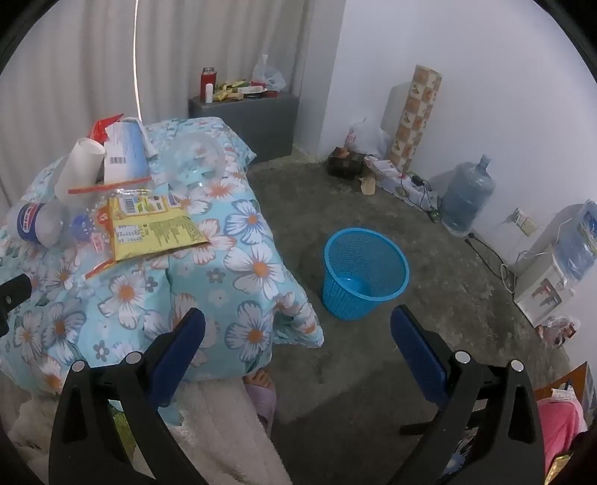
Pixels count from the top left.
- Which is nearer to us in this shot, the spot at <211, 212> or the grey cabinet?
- The spot at <211, 212>.
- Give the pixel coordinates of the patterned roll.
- <418, 116>
